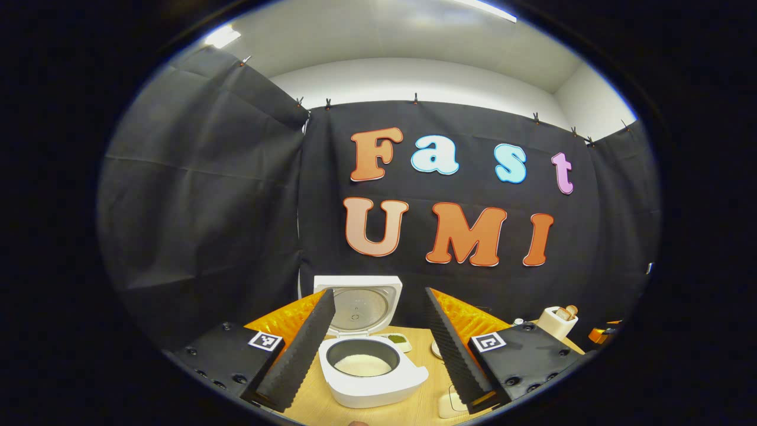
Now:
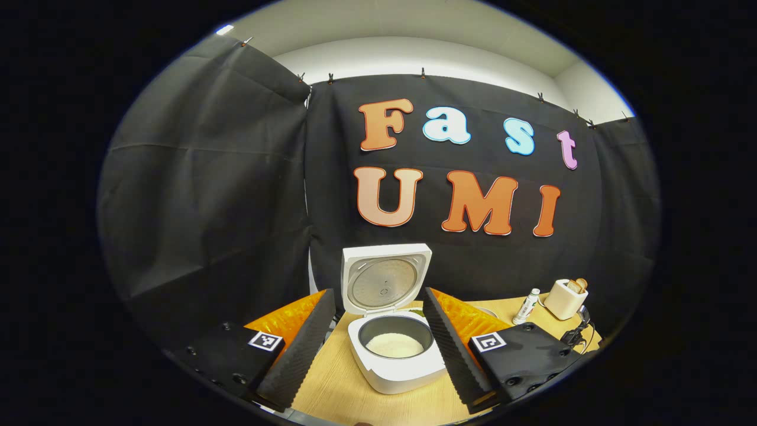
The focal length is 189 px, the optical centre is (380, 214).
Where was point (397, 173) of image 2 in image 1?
[384, 204]
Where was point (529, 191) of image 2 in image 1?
[518, 221]
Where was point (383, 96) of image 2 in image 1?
[375, 124]
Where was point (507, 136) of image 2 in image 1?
[497, 164]
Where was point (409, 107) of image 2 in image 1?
[399, 137]
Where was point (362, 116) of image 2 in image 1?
[353, 146]
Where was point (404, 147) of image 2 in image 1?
[392, 178]
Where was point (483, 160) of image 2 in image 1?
[470, 191]
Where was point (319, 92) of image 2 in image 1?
[316, 118]
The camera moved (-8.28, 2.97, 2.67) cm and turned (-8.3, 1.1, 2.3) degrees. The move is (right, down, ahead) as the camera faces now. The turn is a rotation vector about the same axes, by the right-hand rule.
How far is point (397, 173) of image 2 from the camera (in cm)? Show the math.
In image 1: (384, 204)
Lens distortion: too large to triangulate
Estimated depth: about 85.9 cm
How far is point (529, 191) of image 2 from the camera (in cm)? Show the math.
In image 1: (518, 221)
Lens distortion: too large to triangulate
Estimated depth: about 73.1 cm
